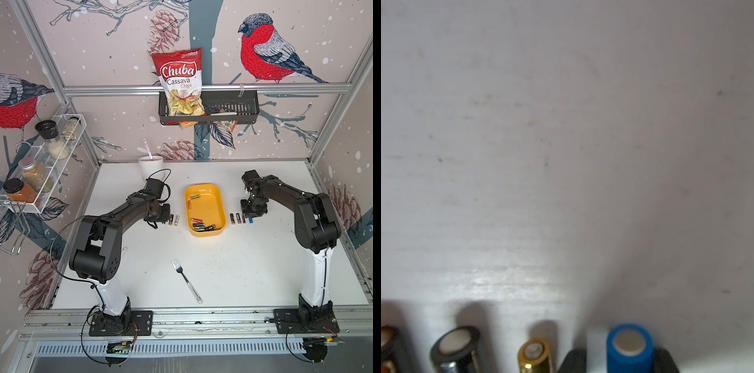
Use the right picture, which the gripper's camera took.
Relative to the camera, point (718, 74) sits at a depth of 6.2 centimeters.
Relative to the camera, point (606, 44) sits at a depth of 6.4 centimeters.
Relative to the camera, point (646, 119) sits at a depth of 6.7 centimeters.
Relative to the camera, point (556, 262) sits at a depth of 8.3 centimeters.
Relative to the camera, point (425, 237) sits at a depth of 8.6 centimeters.
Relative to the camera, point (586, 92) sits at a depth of 6.8 centimeters.
